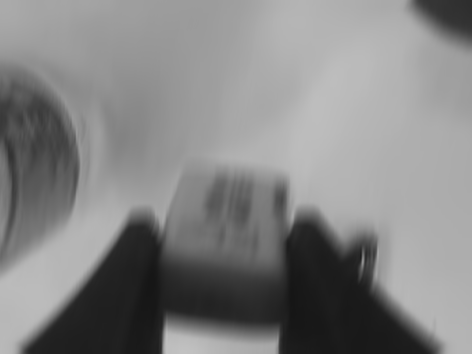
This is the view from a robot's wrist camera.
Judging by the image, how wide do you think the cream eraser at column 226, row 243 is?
1.9 centimetres
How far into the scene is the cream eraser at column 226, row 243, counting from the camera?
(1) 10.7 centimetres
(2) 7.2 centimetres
(1)
